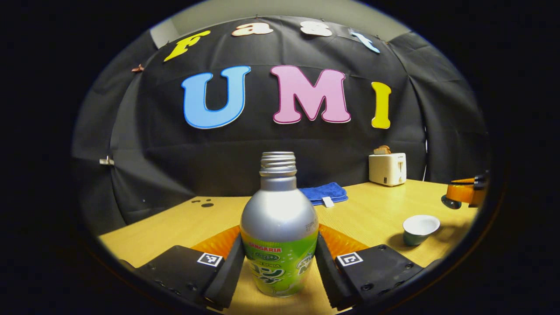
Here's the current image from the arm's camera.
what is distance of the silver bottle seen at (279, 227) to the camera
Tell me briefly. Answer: 84 mm, roughly.
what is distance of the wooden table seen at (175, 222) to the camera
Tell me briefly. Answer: 343 mm, roughly.
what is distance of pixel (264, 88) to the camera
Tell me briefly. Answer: 499 mm, roughly.
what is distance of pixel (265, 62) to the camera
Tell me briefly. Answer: 478 mm, roughly.
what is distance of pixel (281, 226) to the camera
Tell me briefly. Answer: 85 mm, roughly.
